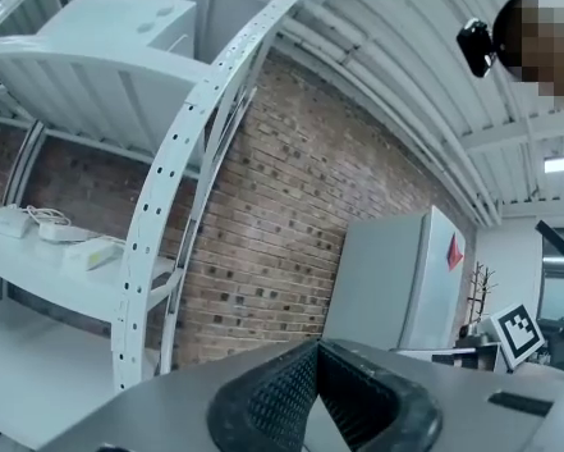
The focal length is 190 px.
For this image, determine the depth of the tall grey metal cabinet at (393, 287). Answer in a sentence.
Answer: The camera sees the tall grey metal cabinet at (393, 287) at a depth of 0.716 metres.
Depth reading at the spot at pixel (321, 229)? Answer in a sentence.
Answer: The spot at pixel (321, 229) appears at a camera distance of 1.176 metres.
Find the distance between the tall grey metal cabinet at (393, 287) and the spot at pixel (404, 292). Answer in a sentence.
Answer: distance from the tall grey metal cabinet at (393, 287) to the spot at pixel (404, 292) is roughly 0.062 metres
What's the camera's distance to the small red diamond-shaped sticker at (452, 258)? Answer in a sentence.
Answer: The small red diamond-shaped sticker at (452, 258) lies at roughly 0.697 metres from the camera.
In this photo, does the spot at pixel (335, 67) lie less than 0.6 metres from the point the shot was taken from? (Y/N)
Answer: N
